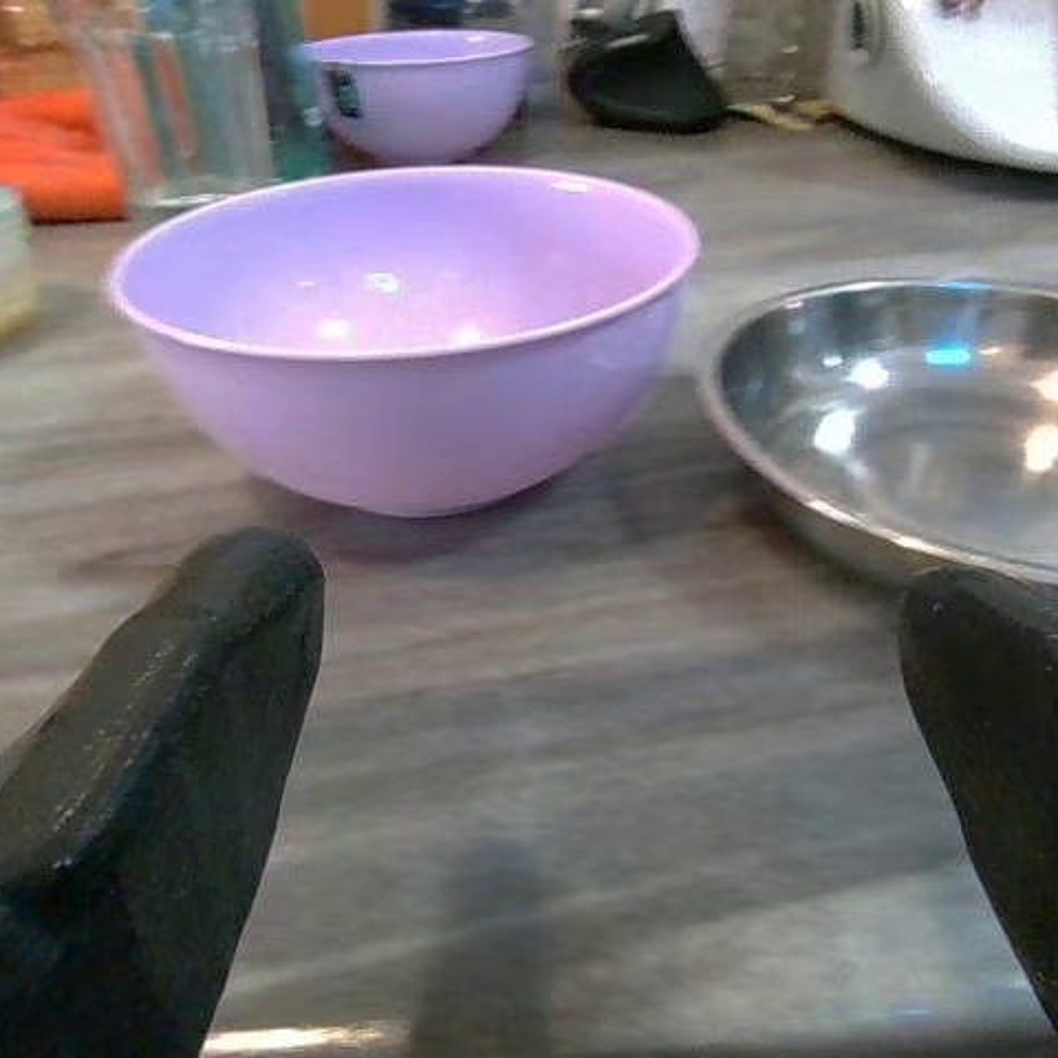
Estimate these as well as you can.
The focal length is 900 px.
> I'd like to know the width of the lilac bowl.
roughly 108 mm
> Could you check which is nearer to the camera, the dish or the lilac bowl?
The dish.
